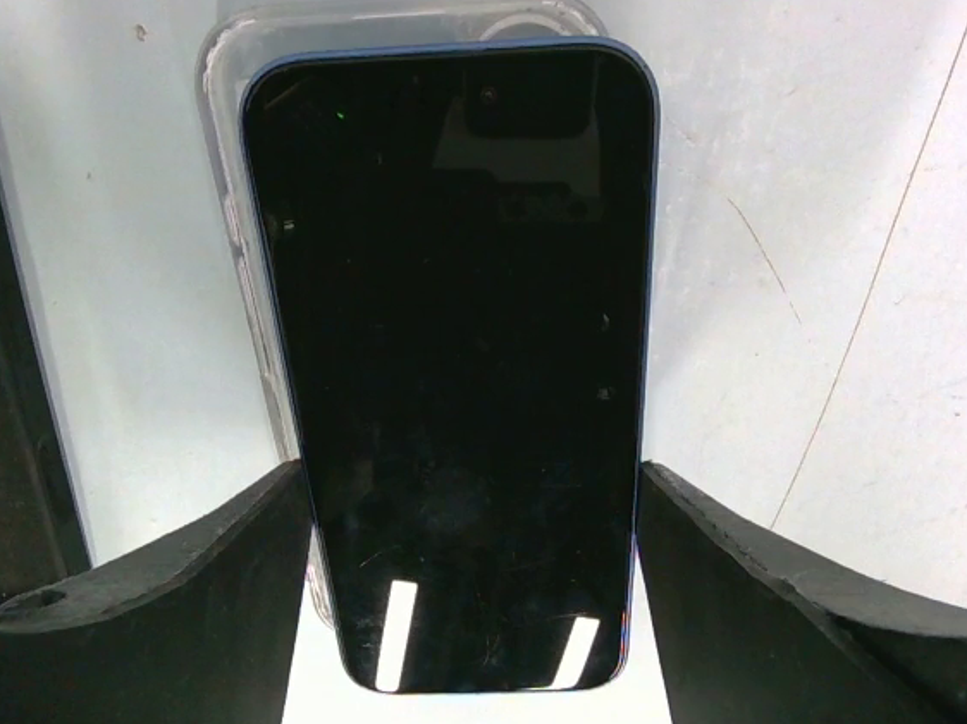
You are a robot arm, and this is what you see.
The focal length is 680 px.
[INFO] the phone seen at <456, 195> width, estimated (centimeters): 7.1
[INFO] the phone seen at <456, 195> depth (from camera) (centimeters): 12.2
